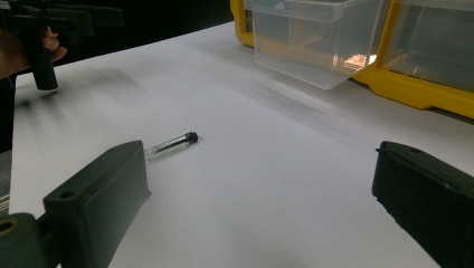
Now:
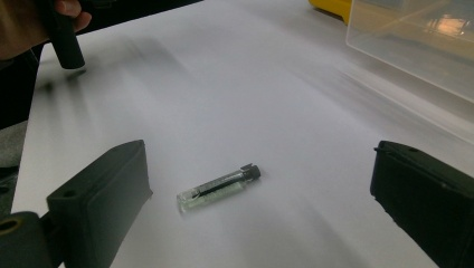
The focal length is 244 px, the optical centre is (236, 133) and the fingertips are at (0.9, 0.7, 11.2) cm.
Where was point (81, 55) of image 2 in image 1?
[55, 79]
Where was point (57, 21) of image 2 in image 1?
[39, 53]
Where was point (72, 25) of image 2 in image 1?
[50, 56]
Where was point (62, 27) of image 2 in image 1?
[42, 57]
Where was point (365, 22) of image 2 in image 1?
[266, 49]
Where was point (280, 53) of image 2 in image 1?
[215, 73]
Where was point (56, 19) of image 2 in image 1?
[38, 51]
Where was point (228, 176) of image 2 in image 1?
[176, 139]
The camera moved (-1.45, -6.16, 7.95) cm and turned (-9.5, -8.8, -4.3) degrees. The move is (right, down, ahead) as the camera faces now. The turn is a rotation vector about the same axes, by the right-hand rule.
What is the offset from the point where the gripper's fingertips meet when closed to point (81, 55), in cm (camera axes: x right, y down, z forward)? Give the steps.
Same point in image 1: (55, 79)
Lens distortion: small
Without the rotation = (55, 79) rotated by (9.5, 8.8, 4.3) degrees = (105, 30)
Disparity in y = 30 - 55 = -25 px
Pixels from centre = 30 - 133 = -103 px
Depth = (focal length * move down - pixels from centre * move ahead) / disparity = (244 * (-6.16) - (-103) * 7.95) / (-25) = (-1503.04 - (-818.85)) / (-25) = -684.19 / (-25) = 27.4 cm
Right of the camera: about -17.6 cm
Down from the camera: about -9.0 cm
From the fingertips = (right, down, depth) - fingertips = (-17.6, -9.0, 27.4) - (0.9, 0.7, 11.2) = (-18.5, -9.7, 16.2) cm
Would closing now pinch that exact spot? no
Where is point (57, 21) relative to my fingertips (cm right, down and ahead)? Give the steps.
Same point in image 1: (39, 53)
Lens distortion: small
Without the rotation = (39, 53) rotated by (9.5, 8.8, 4.3) degrees = (91, 3)
Disparity in x = 91 - 57 = 34 px
Pixels from centre = 91 - 236 = -145 px
Depth = (focal length * move right - pixels from centre * move ahead) / disparity = (244 * (-1.45) - (-145) * 7.95) / 34 = (-353.8 - (-1152.75)) / 34 = 798.95 / 34 = 23.5 cm
Right of the camera: about -17.5 cm
Down from the camera: about -10.9 cm
From the fingertips = (right, down, depth) - fingertips = (-17.5, -10.9, 23.5) - (0.9, 0.7, 11.2) = (-18.4, -11.6, 12.3) cm
Would closing now pinch that exact spot? no
